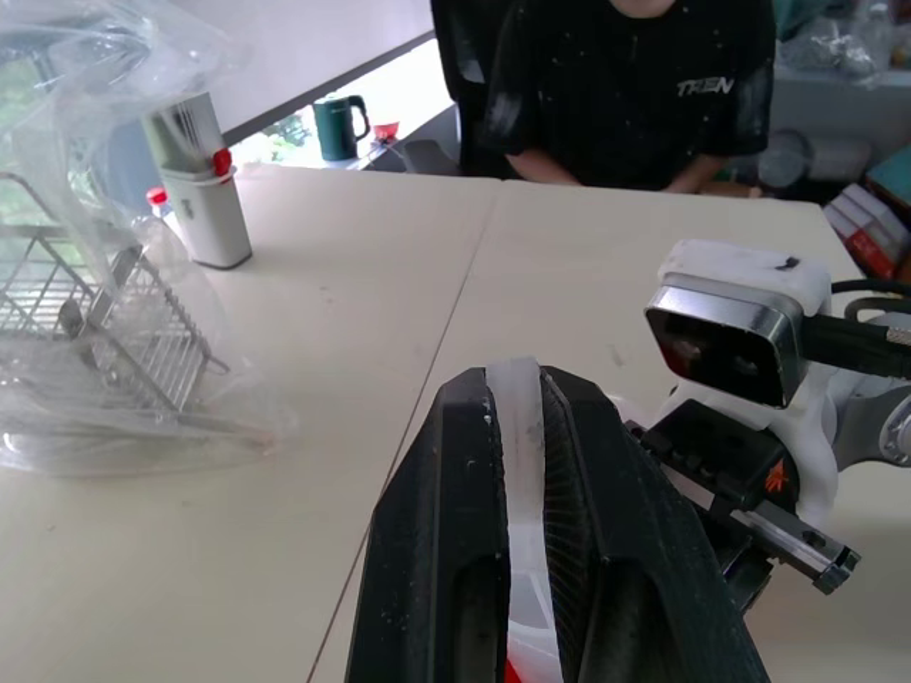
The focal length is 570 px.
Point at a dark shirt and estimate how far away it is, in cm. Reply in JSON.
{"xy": [627, 84], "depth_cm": 90.7}
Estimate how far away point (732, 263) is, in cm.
16.4
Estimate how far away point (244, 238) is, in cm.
56.7
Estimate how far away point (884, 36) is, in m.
1.283
